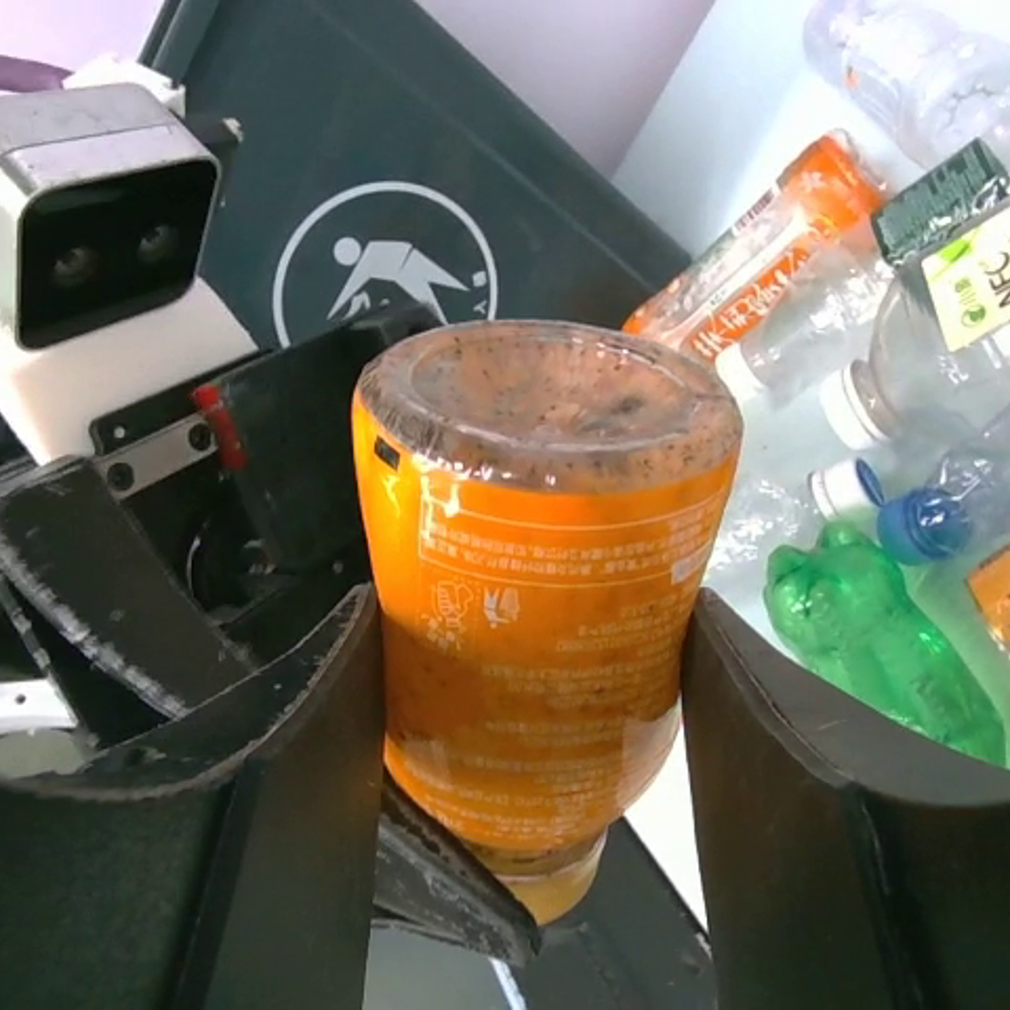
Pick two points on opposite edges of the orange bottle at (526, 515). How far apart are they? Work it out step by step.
True size ≈ 8.9 cm
Opposite edges: (456, 832), (569, 325)
Apparent size = √((569 - 456)² + (832 - 325)²) = 519 px
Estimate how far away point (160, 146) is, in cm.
15.8
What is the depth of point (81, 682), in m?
0.155
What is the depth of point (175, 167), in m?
0.159
